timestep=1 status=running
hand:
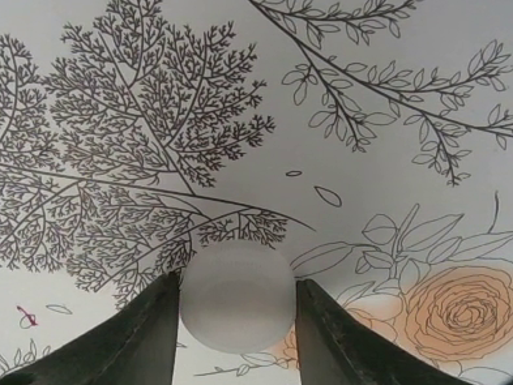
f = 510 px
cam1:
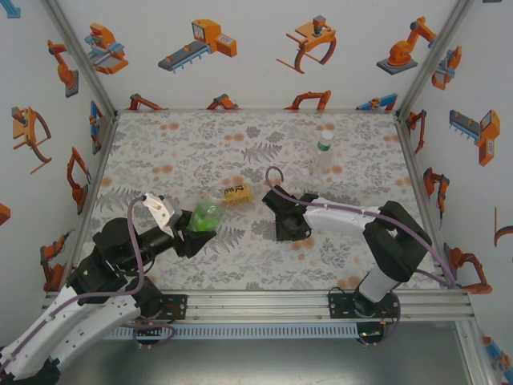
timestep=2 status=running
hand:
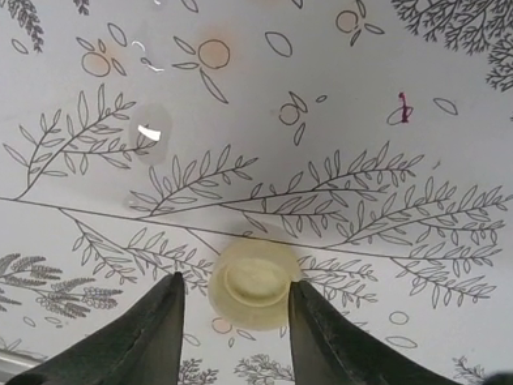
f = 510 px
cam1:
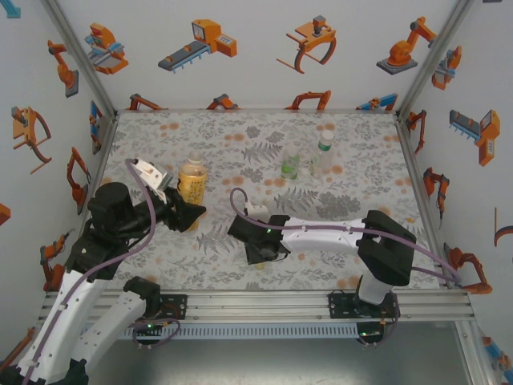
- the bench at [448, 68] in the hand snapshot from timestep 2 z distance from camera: 5.4 inches
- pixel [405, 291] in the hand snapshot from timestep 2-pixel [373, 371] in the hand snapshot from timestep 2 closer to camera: pixel [373, 371] in the hand snapshot from timestep 2
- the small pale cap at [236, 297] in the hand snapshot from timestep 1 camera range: 5.4 inches
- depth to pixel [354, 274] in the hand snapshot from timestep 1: 5.7 inches
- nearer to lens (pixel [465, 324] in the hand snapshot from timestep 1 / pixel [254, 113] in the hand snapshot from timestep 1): pixel [254, 113] in the hand snapshot from timestep 1
